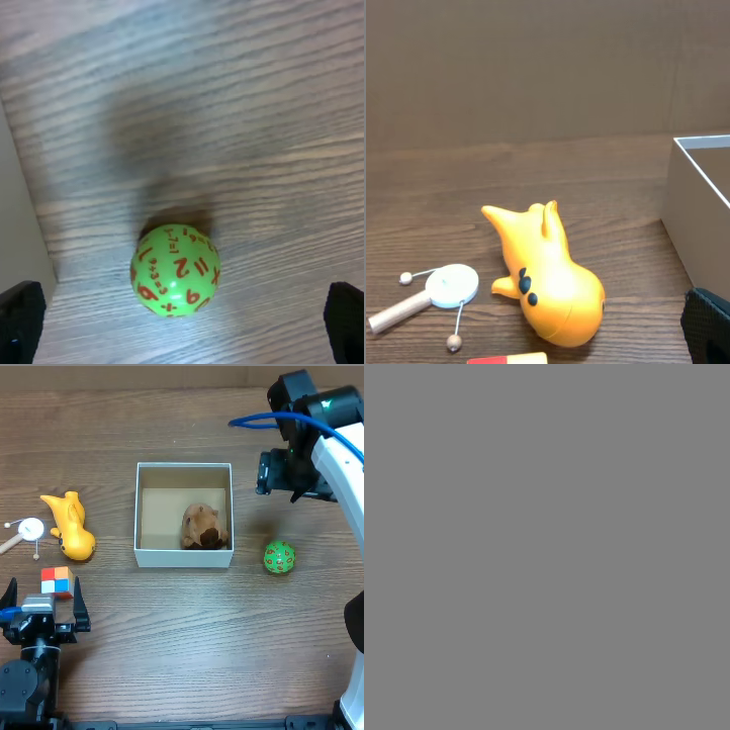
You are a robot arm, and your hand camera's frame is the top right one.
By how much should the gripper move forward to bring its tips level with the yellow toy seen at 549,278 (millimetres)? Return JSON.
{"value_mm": 115}
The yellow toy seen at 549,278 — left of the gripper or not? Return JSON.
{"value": false}
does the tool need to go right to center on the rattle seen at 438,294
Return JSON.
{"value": false}
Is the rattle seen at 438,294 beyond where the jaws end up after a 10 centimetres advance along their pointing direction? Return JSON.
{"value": true}
